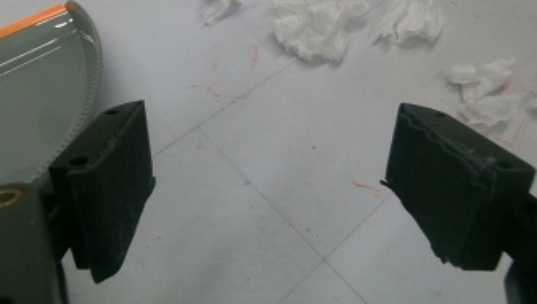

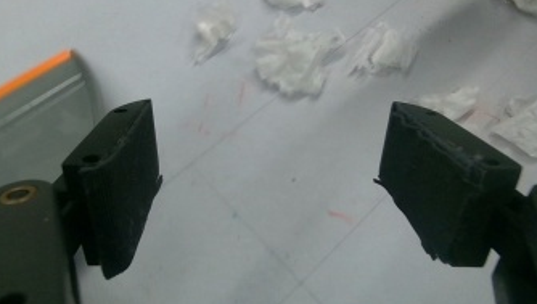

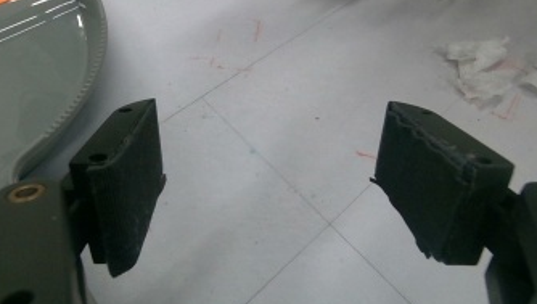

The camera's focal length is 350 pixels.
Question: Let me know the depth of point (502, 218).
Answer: 7.6 centimetres

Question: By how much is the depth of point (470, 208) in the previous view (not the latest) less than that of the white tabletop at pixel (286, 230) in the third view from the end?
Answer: 8.3 centimetres

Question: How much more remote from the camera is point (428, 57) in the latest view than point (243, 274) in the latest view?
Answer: 7.1 centimetres

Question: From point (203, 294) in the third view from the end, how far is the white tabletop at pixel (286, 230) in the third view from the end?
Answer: 4.6 centimetres

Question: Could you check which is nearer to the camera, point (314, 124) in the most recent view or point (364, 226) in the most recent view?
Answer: Point (364, 226) in the most recent view

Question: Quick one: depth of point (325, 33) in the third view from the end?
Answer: 21.1 centimetres

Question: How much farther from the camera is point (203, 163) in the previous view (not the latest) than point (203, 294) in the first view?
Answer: 6.8 centimetres

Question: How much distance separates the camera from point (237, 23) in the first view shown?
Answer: 23.0 centimetres

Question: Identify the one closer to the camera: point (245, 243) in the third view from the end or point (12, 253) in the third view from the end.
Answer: Point (12, 253) in the third view from the end

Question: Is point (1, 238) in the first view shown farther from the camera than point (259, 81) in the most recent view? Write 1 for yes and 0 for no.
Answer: 0

